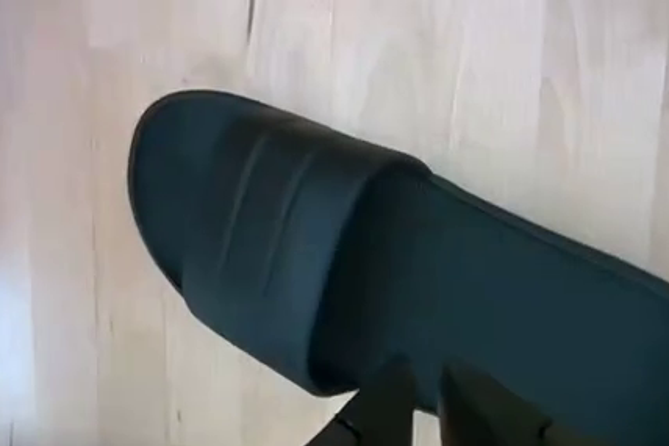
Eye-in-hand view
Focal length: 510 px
Input: In the picture, is moving to the textured footbed from the centre a move away from or towards the right edge?
Output: towards
Input: Suppose two grippers wait at opposite side edges of the image. Which one, left or right, has the longer reach to the textured footbed?
Output: left
